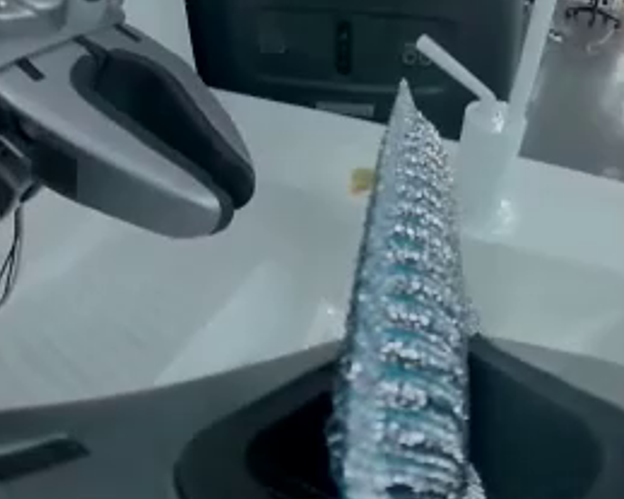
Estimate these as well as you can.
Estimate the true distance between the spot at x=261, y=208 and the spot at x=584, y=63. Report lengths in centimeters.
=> Roughly 305.3 centimeters in a straight line.
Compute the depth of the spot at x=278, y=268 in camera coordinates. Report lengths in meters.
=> Estimated at 0.458 meters.
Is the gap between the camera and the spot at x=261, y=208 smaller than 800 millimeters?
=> Yep.
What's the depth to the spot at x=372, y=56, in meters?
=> It's 0.500 meters away.
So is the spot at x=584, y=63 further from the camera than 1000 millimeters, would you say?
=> Yep.
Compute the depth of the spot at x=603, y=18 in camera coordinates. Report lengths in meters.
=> Its depth is about 2.571 meters.
